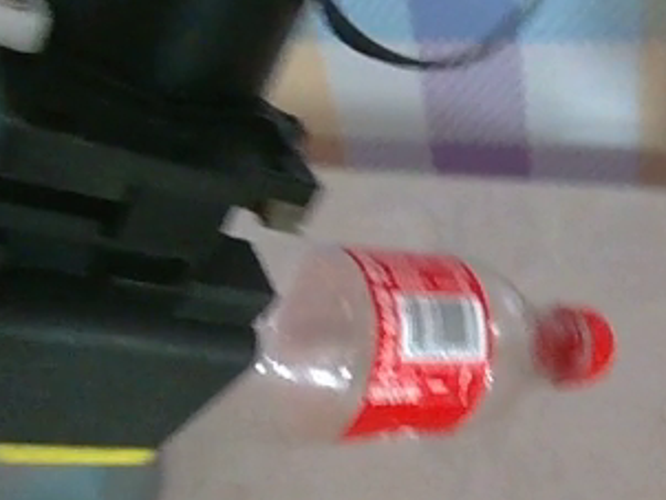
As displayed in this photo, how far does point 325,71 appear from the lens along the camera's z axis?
0.770 meters

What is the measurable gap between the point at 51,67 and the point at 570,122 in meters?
0.591

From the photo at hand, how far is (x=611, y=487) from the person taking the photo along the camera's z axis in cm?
41.9

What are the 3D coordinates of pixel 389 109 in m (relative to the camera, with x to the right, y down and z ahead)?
(0.049, -0.119, 0.765)

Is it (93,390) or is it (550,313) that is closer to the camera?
(93,390)

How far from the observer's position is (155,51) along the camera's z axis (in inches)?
6.39

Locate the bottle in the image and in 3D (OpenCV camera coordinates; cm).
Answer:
[395,340], at (1.9, 2.7, 25.2)

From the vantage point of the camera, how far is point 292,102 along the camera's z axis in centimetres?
80.6

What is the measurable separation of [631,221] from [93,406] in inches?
19.27

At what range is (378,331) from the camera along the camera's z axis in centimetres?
25.0

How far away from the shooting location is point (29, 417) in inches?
6.62

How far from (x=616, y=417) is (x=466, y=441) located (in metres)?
0.082

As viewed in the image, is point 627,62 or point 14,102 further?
point 627,62

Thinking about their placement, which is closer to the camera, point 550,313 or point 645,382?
point 550,313

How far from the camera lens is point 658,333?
0.497 metres

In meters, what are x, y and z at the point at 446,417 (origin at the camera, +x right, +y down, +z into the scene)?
(0.036, 0.053, 0.270)

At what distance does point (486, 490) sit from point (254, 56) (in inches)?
12.71

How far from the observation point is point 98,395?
171mm
